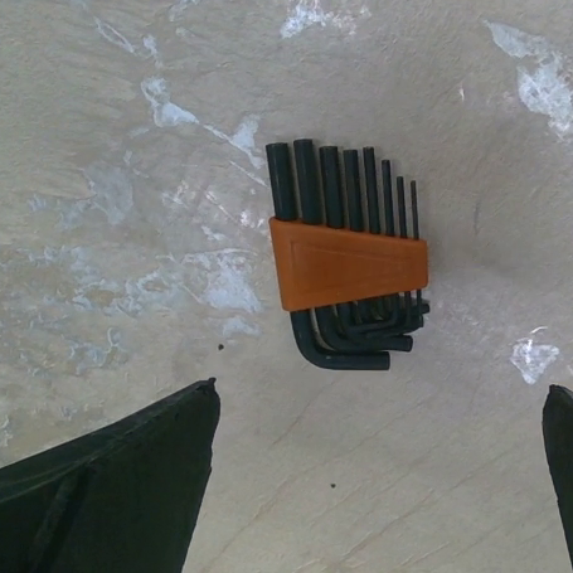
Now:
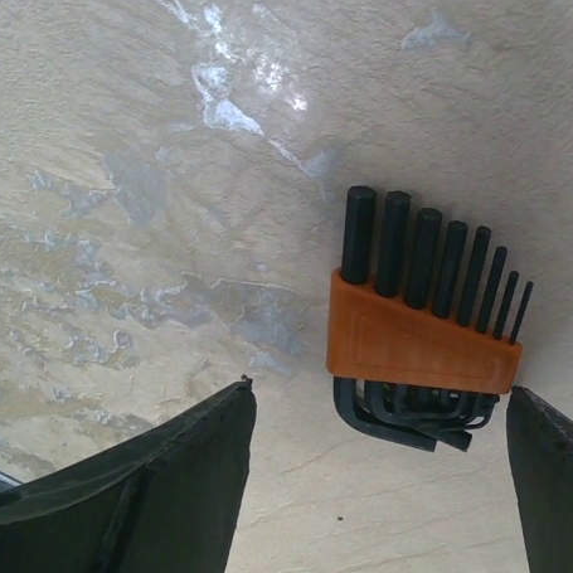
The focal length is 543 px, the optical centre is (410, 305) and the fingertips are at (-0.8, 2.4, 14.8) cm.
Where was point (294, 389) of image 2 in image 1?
[264, 348]
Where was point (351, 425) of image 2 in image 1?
[315, 362]
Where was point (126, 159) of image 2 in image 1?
[102, 167]
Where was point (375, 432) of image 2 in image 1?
[336, 363]
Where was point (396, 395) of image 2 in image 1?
[343, 317]
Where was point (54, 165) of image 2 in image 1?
[48, 186]
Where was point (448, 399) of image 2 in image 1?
[384, 308]
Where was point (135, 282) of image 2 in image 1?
[120, 276]
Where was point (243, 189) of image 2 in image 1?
[192, 170]
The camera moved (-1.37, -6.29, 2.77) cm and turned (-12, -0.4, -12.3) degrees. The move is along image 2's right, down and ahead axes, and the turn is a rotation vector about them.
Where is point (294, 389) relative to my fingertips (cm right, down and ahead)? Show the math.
In image 1: (264, 348)
Lens distortion: small
Corrected for the turn = (264, 348) rotated by (12, 0.4, 12.3) degrees = (273, 202)
Disparity in y = 202 - 389 = -187 px
Pixels from centre = 202 - 305 = -103 px
Depth = (focal length * move down - pixels from centre * move ahead) / disparity = (543 * (-6.29) - (-103) * 2.77) / (-187) = (-3415.47 - (-285.31)) / (-187) = -3130.16 / (-187) = 16.7 cm
Right of the camera = (x - centre x) * depth / focal length = (294 - 410) * 16.7 / 543 = -3.6 cm
Down from the camera = (y - centre y) * depth / focal length = (389 - 305) * 16.7 / 543 = 2.6 cm
From the fingertips = (right, down, depth) - fingertips = (-3.6, 2.6, 16.7) - (-0.8, 2.4, 14.8) = (-2.8, 0.2, 1.9) cm
Would the fingertips close on that exact spot? maybe
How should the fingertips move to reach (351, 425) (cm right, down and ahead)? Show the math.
In image 1: (315, 362)
Lens distortion: small
Corrected for the turn = (315, 362) rotated by (12, 0.4, 12.3) degrees = (321, 227)
Disparity in y = 227 - 425 = -198 px
Pixels from centre = 227 - 305 = -78 px
Depth = (focal length * move down - pixels from centre * move ahead) / disparity = (543 * (-6.29) - (-78) * 2.77) / (-198) = (-3415.47 - (-216.06)) / (-198) = -3199.41 / (-198) = 16.2 cm
Right of the camera = (x - centre x) * depth / focal length = (351 - 410) * 16.2 / 543 = -1.8 cm
Down from the camera = (y - centre y) * depth / focal length = (425 - 305) * 16.2 / 543 = 3.6 cm
From the fingertips = (right, down, depth) - fingertips = (-1.8, 3.6, 16.2) - (-0.8, 2.4, 14.8) = (-1.0, 1.2, 1.4) cm
Would the fingertips close on that exact spot? no
